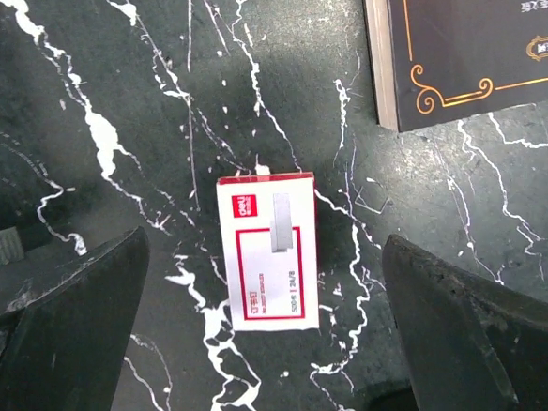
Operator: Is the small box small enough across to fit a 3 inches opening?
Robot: yes
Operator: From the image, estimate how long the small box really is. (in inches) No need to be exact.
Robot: 3
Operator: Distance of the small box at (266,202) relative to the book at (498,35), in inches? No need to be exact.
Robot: 4
